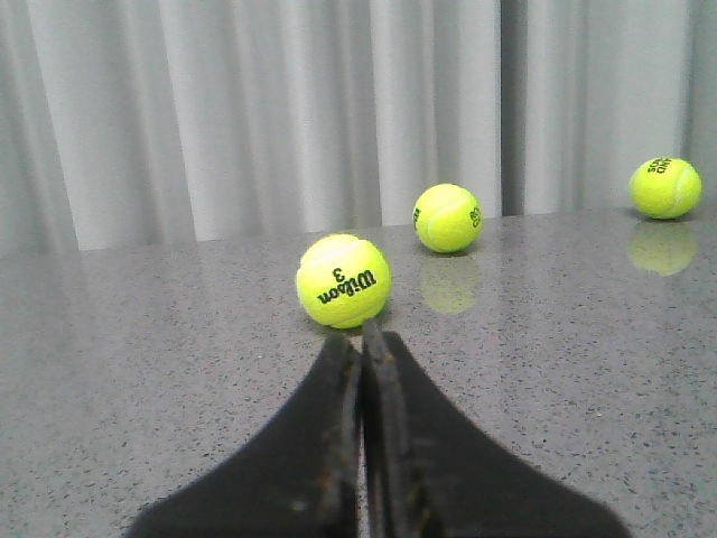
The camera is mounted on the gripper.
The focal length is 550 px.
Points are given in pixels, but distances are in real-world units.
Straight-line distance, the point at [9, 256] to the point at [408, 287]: 519 millimeters.
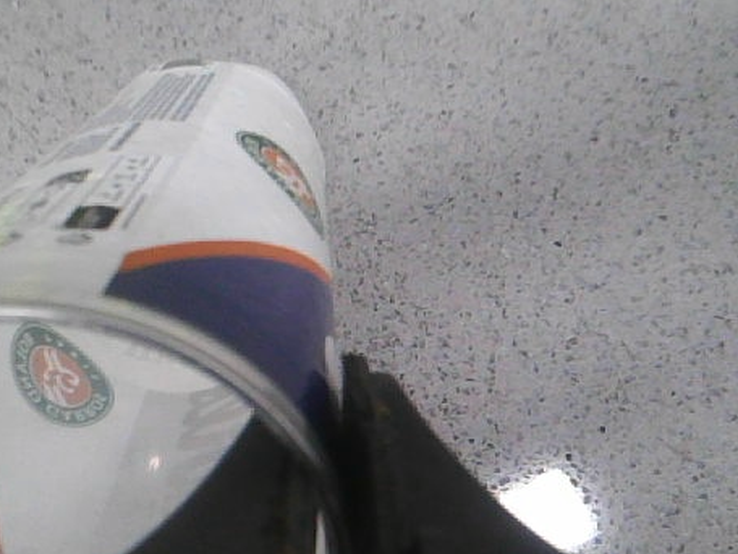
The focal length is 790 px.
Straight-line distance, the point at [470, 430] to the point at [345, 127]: 128 millimeters.
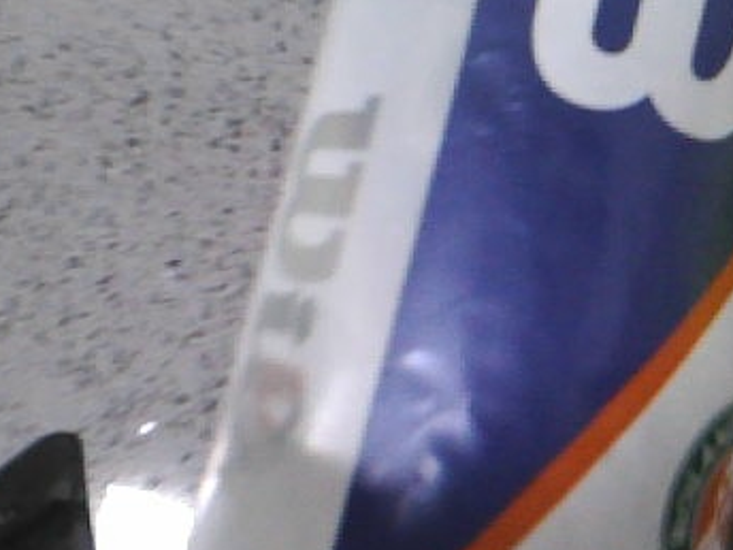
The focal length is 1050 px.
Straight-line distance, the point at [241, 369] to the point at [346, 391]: 22 millimeters.
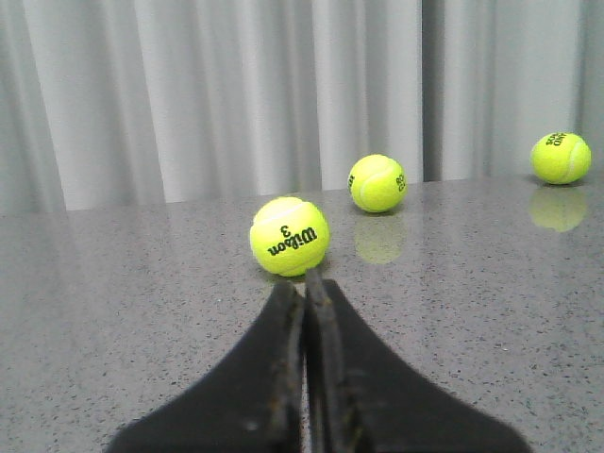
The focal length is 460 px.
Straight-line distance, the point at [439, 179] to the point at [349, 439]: 654 millimeters.
